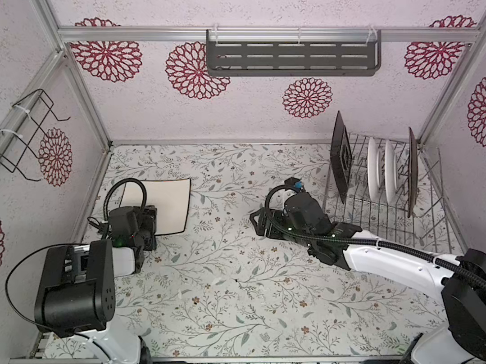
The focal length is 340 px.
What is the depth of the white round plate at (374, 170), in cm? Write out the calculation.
Actual span ≈ 17.9 cm
Edges: (374, 140), (374, 200)
Span in the image = 200 − 140 = 60 px
Depth = focal length × actual span / span in the image = 340 × 17.9 / 60 = 101.4 cm
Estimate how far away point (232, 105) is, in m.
1.158
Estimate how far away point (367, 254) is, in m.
0.571
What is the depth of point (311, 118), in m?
1.221
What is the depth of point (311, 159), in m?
1.192
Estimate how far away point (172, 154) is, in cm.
120.3
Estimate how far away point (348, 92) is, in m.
1.132
